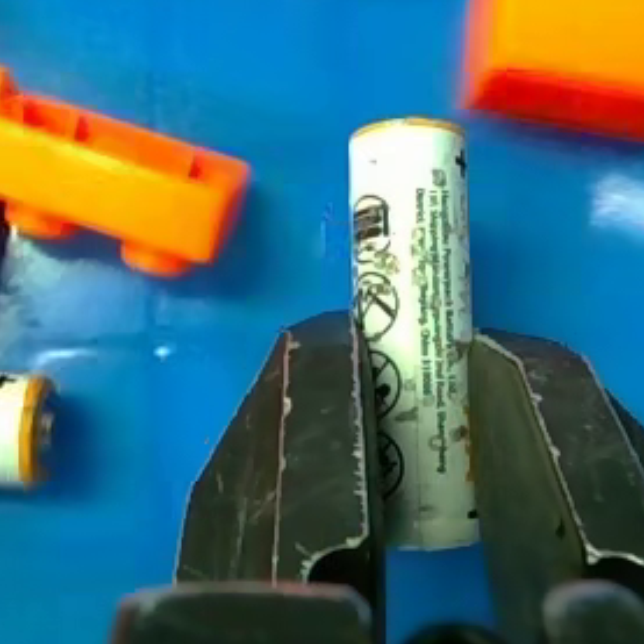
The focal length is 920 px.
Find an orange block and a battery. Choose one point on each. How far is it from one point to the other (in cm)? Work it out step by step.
Orange block: pixel (594, 36), depth: about 11.7 cm
Battery: pixel (408, 163), depth: about 11.8 cm
Offset in the image plane: about 2.9 cm
Depth offset = 11.8 - 11.7 = 0.1 cm
Total distance = sqrt(offset in the image plane^2 + depth offset^2) = sqrt(2.9^2 + 0.1^2) = 2.9 cm
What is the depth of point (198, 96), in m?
0.129
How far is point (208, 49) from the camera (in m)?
0.131
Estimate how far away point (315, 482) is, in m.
0.073
